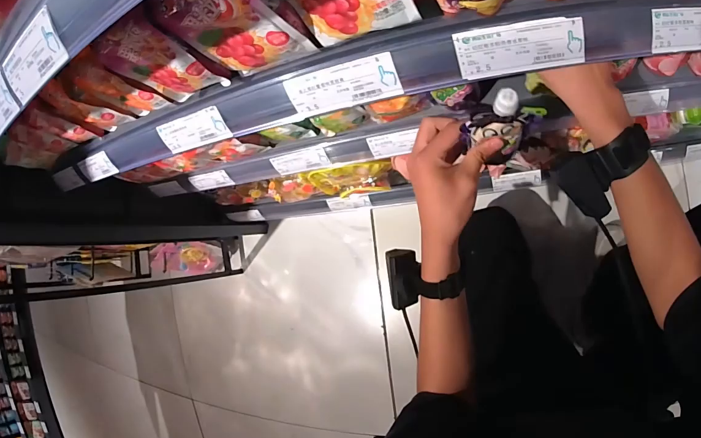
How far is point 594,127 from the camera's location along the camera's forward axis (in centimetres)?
27.8

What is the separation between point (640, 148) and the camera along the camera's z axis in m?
0.255

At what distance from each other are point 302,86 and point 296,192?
0.517m

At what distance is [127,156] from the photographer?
0.427 m

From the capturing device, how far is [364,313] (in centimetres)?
97.1

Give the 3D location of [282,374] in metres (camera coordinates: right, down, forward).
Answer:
(-0.213, 0.480, 1.079)

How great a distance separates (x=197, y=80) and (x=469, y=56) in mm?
229

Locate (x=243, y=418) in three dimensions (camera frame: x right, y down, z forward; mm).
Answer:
(-389, 709, 1161)

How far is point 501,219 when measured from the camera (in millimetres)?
670

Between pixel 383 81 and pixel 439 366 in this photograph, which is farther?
pixel 439 366

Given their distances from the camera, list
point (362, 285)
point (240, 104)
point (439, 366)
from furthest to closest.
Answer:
point (362, 285), point (439, 366), point (240, 104)

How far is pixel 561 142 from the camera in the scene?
0.554m

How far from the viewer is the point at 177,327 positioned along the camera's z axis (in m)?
1.258

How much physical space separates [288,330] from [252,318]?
0.463ft

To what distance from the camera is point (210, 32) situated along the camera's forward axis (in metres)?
0.240

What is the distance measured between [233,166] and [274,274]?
548mm

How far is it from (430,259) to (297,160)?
0.923 feet

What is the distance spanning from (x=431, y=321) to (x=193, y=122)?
1.097 feet

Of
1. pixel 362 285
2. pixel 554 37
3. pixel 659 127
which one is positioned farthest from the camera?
pixel 362 285

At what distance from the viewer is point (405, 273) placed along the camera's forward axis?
0.425 meters

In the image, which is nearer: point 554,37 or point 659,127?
point 554,37

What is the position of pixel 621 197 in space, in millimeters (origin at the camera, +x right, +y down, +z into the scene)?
(261, -14, 296)

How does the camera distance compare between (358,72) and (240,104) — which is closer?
(358,72)
